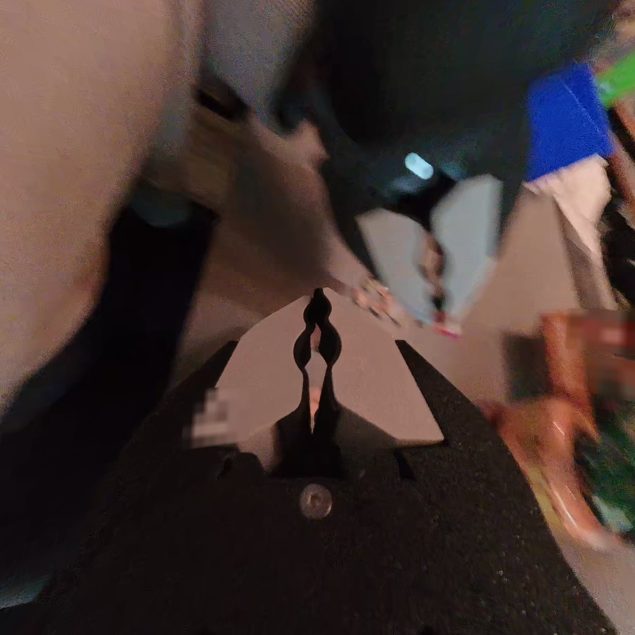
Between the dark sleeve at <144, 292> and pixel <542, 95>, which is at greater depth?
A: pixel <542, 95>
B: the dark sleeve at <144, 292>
A: pixel <542, 95>
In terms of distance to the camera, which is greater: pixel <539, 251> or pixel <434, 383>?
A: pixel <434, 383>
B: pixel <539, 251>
B: pixel <539, 251>
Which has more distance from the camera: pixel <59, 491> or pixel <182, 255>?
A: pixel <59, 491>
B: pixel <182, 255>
B: pixel <182, 255>
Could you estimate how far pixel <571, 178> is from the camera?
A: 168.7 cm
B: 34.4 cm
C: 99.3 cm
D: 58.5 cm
D: 58.5 cm
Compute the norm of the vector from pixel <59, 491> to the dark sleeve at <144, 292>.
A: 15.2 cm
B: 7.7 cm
A: 15.2 cm
